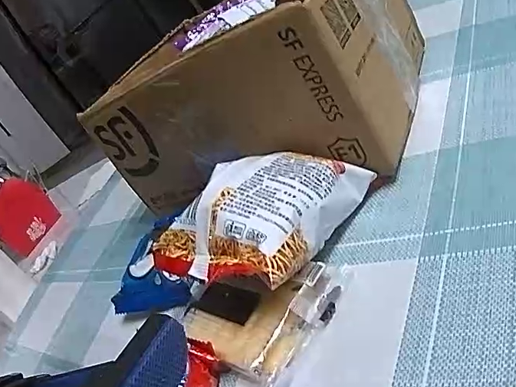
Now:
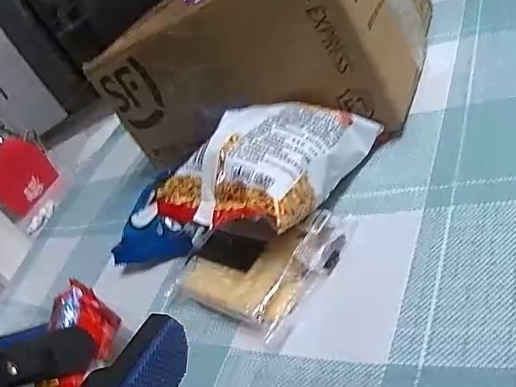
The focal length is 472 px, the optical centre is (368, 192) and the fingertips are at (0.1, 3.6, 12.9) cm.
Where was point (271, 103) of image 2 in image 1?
[263, 154]
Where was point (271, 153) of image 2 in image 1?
[263, 206]
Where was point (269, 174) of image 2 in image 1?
[261, 230]
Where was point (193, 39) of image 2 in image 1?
[184, 88]
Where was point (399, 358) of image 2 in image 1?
out of view
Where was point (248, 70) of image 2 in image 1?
[240, 119]
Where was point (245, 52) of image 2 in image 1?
[236, 101]
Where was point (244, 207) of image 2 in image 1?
[238, 262]
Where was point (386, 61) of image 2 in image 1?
[376, 107]
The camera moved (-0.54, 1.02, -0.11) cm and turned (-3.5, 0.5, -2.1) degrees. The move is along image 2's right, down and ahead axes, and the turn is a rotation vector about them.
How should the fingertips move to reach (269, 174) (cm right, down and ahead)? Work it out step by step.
Same point in image 1: (261, 230)
Lens distortion: small
Without the rotation = (261, 230) rotated by (3.5, -0.5, 2.1) degrees = (256, 197)
Parallax in y = 197 - 174 = 23 px
Pixels from centre = 197 - 192 = 5 px
Depth = (focal length · move down - pixels from centre · move ahead) / parallax = (472 · 1.02 - 5 · (-0.11)) / 23 = (481.44 - (-0.55)) / 23 = 481.99 / 23 = 21.0 cm
Right of the camera = (x - centre x) · depth / focal length = (269 - 368) · 21.0 / 472 = -4.4 cm
Down from the camera = (y - centre y) · depth / focal length = (174 - 192) · 21.0 / 472 = -0.8 cm
Offset = (right, down, depth) - fingertips = (-4.4, -0.8, 21.0) - (0.1, 3.6, 12.9) = (-4.5, -4.4, 8.1) cm
Is that point where the fingertips would close? no
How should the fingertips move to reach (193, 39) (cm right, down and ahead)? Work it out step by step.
Same point in image 1: (184, 88)
Lens distortion: too large to triangulate
Depth by eye ≈ 25.3 cm
Right of the camera ≈ -10.3 cm
Down from the camera ≈ -9.0 cm
Offset = (right, down, depth) - fingertips = (-10.3, -9.0, 25.3) - (0.1, 3.6, 12.9) = (-10.4, -12.6, 12.4) cm
Is that point where the fingertips would close? no
